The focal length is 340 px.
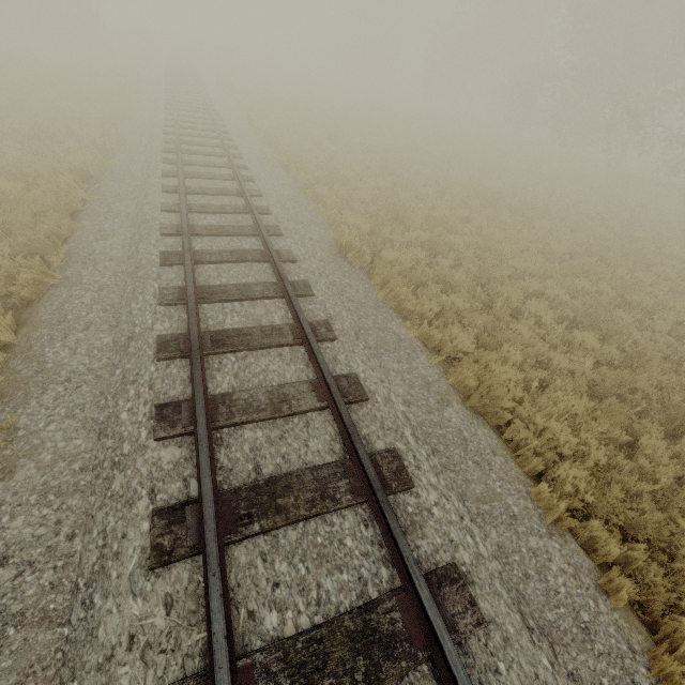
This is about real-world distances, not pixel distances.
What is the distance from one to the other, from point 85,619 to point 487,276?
9.37 metres

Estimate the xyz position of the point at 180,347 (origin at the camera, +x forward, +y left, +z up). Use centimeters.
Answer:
(458, 217, -6)

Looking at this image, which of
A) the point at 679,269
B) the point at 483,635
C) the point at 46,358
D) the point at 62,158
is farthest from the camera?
the point at 679,269

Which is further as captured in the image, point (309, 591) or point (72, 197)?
point (72, 197)

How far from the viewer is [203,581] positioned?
8.86 ft

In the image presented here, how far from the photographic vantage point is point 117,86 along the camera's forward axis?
19500mm

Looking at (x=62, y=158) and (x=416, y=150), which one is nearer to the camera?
(x=62, y=158)

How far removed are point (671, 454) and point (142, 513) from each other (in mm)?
6936

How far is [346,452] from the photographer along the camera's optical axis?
3863mm

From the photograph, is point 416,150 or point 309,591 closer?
point 309,591

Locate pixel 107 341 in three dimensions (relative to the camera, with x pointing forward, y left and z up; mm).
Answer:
(4730, 3245, 7)

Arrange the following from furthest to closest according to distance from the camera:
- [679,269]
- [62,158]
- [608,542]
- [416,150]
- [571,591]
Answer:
[416,150] → [679,269] → [62,158] → [608,542] → [571,591]

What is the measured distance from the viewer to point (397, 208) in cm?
1105

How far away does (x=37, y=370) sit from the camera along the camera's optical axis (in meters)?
4.23

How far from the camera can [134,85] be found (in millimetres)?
20703

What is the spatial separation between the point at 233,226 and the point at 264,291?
268 cm

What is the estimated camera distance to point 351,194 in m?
12.0

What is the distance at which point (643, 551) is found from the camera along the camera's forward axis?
3.89m

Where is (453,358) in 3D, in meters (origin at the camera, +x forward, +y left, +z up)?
(6.59, -2.13, -0.30)

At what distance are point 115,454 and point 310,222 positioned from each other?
285 inches
